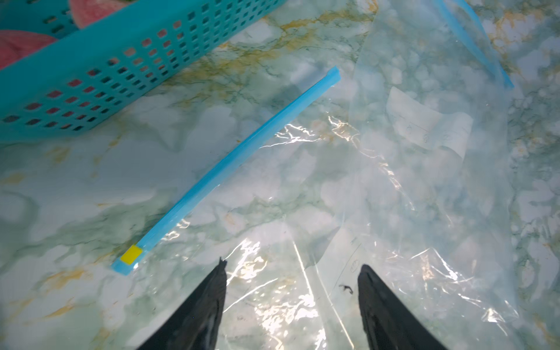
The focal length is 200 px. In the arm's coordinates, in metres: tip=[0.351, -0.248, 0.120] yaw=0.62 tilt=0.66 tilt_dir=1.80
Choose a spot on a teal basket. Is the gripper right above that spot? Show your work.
Teal basket: pixel (65, 88)
Where the gripper would land: (259, 232)
Error right in the image: about -0.118 m
Error up in the image: about 0.091 m
Image right, in the arm's axes = (cos(yaw), sin(yaw)) = (cos(0.62), sin(0.62)) = (0.814, 0.581)
Image up, in the arm's axes = (-sin(yaw), cos(yaw)) = (-0.581, 0.814)
Move = error right * image right + error up * image up = -0.118 * (0.814, 0.581) + 0.091 * (-0.581, 0.814) = (-0.149, 0.006) m
New position = tip + move = (0.351, -0.248) + (-0.149, 0.006) = (0.202, -0.242) m
Length of the move = sqrt((-0.149)^2 + 0.006^2) = 0.149 m
Lined up (within 0.02 m)? 0.149 >= 0.02, so no
